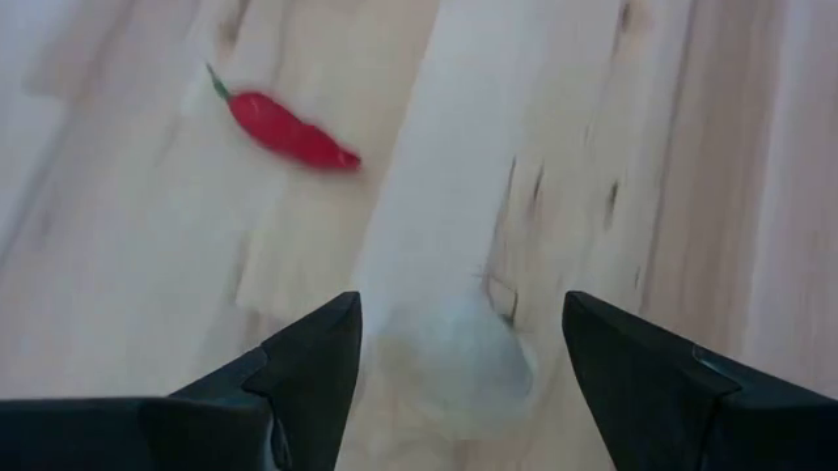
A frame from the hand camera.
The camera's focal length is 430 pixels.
[INFO] Wrist-cam up/down from the gripper's centerline toward the whitish garlic bulb at pixel (461, 373): down
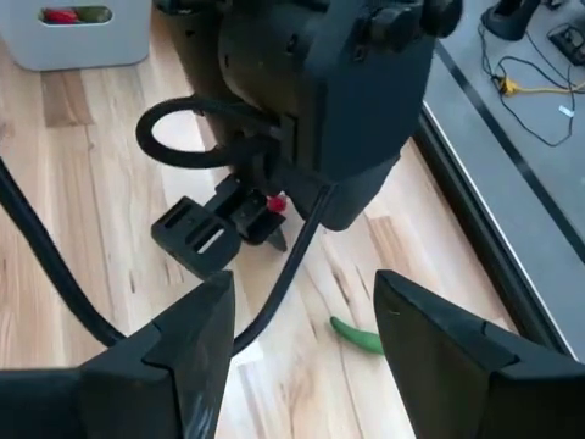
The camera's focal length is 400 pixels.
[INFO] Wrist-cam up/down from the gripper's centerline toward the green chili at pixel (357, 335): down
